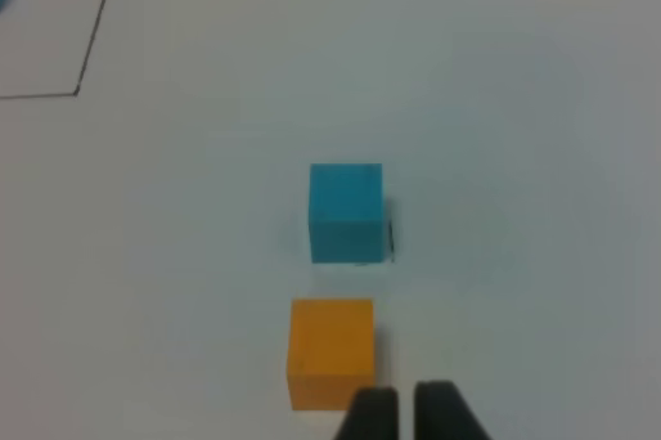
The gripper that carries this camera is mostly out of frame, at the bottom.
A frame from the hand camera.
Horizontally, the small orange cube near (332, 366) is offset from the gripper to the left.
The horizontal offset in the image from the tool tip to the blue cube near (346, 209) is 8 mm left.
